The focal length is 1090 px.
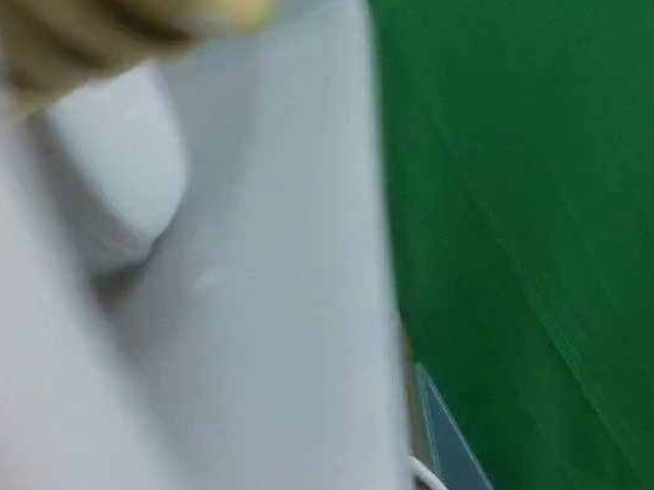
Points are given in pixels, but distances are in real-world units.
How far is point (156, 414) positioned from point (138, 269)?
0.100 m

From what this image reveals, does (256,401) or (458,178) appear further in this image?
(458,178)

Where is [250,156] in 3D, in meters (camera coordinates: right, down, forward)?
(-0.036, -0.042, 0.520)

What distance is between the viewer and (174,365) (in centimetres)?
39.4

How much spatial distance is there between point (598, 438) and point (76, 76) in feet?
2.170

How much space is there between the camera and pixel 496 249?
74.9cm

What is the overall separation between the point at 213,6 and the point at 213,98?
1.281ft

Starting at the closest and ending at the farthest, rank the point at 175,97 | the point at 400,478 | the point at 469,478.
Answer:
the point at 400,478, the point at 175,97, the point at 469,478

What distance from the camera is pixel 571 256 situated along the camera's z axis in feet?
2.450

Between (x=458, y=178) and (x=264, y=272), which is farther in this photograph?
(x=458, y=178)

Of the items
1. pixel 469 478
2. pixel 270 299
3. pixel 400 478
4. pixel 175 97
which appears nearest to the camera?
pixel 400 478

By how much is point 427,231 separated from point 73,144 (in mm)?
365

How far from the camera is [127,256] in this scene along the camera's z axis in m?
0.446

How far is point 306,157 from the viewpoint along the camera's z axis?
0.500 m

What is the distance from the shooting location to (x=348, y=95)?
0.549 metres

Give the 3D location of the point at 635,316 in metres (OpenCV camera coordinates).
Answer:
(0.218, 0.051, 0.757)

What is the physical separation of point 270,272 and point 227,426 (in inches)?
3.40

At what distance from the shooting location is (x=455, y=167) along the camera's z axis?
0.720 meters

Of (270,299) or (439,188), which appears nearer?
(270,299)

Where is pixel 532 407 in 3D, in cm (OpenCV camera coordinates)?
(15.3, 12.2, 80.3)

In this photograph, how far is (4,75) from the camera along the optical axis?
0.215 m

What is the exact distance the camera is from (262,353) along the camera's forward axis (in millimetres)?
382

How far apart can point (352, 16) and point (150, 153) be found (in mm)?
191
